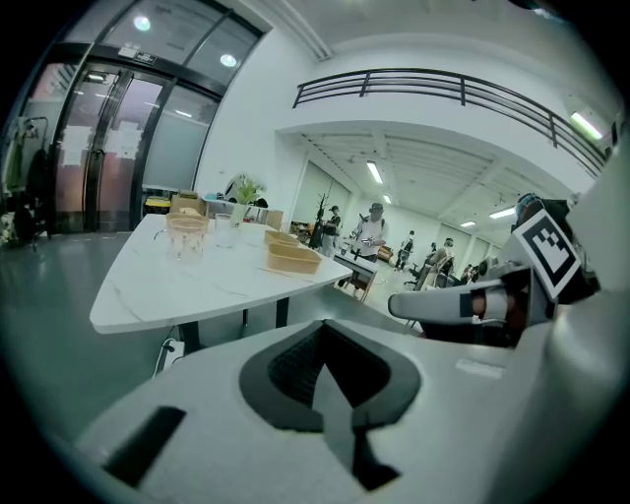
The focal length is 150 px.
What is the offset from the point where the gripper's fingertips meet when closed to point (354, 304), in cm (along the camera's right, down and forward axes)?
(43.3, 63.8, 165.2)

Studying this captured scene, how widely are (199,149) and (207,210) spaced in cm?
124.0

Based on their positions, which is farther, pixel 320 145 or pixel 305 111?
pixel 320 145

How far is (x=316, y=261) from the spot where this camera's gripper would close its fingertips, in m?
0.336

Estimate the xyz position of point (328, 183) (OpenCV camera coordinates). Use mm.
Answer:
(295, -2197, 4709)

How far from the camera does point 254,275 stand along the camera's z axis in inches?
13.41

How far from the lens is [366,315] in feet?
5.216

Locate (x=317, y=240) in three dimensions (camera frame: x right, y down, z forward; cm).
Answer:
(-5.0, -22.4, 381.7)

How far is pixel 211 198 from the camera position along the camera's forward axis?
1777 millimetres

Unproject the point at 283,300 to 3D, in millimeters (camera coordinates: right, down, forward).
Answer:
(-148, 216, 594)

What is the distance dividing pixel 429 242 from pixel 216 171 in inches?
236.79

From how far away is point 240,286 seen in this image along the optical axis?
27.9cm

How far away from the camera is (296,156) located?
324.9 centimetres

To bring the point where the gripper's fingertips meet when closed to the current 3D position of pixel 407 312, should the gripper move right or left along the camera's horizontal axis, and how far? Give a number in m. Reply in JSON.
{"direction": "right", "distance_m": 0.072}

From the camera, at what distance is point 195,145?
1756mm

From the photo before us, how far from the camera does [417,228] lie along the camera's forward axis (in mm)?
4528

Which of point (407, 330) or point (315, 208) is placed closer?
point (407, 330)

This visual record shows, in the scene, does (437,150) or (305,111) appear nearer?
(437,150)

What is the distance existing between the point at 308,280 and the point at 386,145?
303.4 centimetres

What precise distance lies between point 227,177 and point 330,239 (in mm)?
2521

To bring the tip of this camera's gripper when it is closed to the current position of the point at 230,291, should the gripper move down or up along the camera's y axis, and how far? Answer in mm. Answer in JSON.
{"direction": "down", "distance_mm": 28}

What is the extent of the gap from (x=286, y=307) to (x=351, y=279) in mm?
1626

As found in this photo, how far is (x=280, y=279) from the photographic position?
1.194 ft

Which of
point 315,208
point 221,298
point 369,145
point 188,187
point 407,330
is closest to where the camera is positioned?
point 221,298

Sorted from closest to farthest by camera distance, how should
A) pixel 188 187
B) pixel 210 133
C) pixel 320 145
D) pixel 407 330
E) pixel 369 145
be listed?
pixel 407 330, pixel 210 133, pixel 188 187, pixel 369 145, pixel 320 145

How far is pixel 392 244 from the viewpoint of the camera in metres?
4.972

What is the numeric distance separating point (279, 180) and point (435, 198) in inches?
177.24
